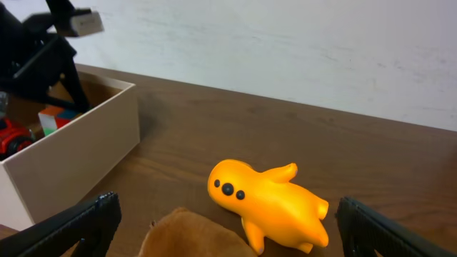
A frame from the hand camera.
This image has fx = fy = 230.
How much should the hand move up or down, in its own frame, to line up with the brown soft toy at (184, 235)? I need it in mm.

down 93mm

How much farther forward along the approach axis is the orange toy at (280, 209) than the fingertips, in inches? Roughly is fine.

4in

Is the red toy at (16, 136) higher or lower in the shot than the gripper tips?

higher

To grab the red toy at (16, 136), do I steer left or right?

left

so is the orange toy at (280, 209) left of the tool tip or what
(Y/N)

N

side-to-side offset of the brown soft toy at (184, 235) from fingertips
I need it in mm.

left 36mm

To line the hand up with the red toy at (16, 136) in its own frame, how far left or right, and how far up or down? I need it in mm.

left 279mm and down 66mm

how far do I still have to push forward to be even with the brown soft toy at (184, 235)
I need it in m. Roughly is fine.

0.07m

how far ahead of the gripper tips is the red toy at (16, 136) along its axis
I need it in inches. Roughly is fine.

8in

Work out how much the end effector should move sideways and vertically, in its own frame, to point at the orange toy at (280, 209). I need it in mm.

right 54mm and down 103mm

